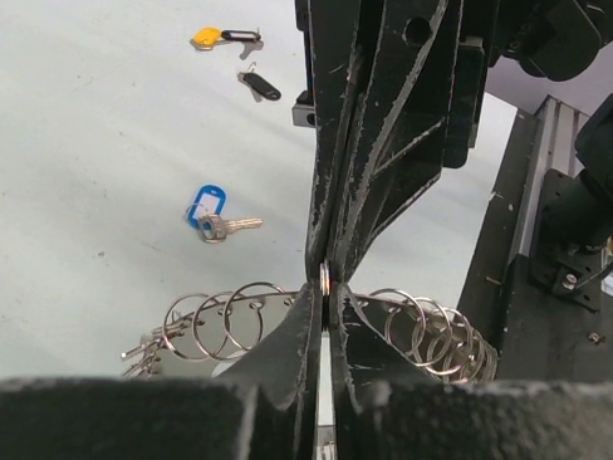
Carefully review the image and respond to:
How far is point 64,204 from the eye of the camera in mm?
372

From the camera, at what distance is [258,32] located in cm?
62.3

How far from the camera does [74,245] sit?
350 mm

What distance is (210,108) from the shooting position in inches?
19.41

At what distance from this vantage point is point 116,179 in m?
0.401

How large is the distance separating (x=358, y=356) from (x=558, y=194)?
0.522 metres

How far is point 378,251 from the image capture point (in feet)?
1.382

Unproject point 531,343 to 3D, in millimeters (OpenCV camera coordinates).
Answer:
(184, 93, 390)

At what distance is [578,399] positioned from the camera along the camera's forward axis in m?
0.033

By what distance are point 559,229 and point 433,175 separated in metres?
0.351

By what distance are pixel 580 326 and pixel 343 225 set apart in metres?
0.363

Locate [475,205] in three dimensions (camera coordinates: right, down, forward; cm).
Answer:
(17.6, -2.5, 50.3)

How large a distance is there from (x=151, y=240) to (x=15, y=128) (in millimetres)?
157

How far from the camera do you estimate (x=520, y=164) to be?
59.7 cm

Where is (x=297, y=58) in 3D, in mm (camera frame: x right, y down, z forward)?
(-11, -210, 604)

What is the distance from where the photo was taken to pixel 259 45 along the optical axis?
600 millimetres

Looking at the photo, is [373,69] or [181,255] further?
[181,255]

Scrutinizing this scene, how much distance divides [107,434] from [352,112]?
13.3 cm

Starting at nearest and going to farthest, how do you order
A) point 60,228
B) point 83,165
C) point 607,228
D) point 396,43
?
point 396,43 < point 60,228 < point 83,165 < point 607,228

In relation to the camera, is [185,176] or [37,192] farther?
[185,176]

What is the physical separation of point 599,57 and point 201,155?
0.577 meters

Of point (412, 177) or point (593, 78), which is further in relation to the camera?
point (593, 78)

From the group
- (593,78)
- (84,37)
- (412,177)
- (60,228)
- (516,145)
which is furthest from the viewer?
(593,78)
